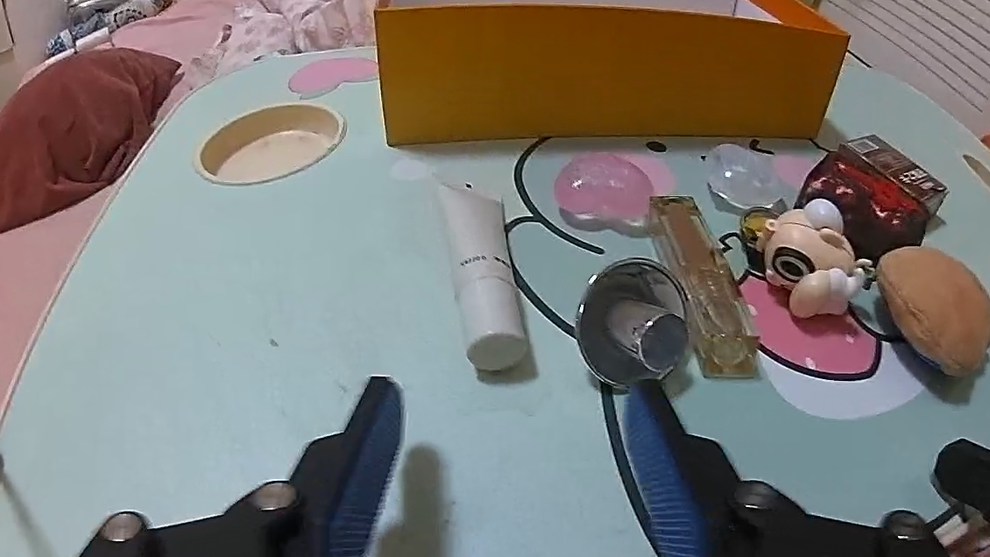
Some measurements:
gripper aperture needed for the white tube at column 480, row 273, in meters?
~0.018 m
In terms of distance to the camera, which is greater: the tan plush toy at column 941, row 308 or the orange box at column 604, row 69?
The orange box
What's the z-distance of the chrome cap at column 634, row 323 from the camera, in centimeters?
~14.2 cm
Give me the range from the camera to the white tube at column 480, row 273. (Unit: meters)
~0.160 m
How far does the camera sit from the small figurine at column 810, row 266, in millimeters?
~160 mm
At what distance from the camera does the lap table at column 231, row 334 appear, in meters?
~0.160 m
